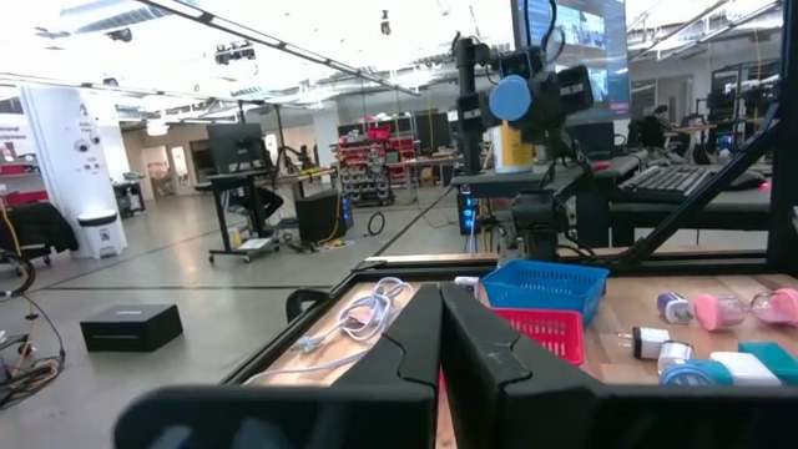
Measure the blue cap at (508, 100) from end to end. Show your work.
Real span ≈ 5.9 cm
Edges: (494, 115), (527, 83)
Span in the image = √((527 - 494)² + (115 - 83)²) = 46 px
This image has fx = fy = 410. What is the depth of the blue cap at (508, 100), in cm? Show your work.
Distance = focal length · real span / span in the image = 410 · 5.9 / 46 = 52.6 cm
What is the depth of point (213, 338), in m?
2.559
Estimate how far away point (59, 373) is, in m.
2.329
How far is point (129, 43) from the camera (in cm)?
456.5
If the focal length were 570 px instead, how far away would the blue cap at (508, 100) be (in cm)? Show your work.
Distance = focal length · real span / span in the image = 570 · 5.9 / 46 = 73.1 cm
